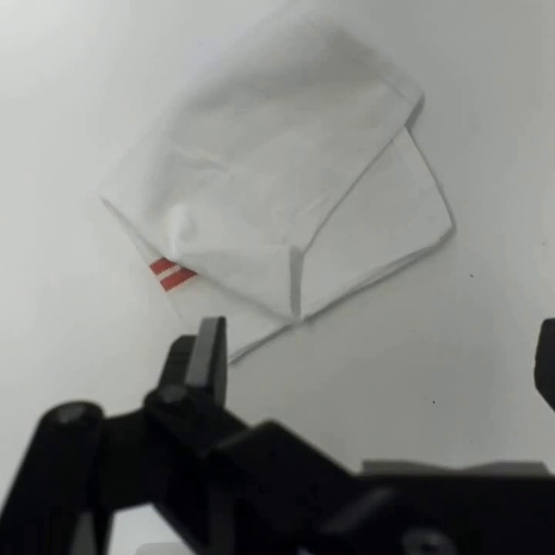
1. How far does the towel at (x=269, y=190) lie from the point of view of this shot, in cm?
41.2 cm
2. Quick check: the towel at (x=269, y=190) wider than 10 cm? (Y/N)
Y
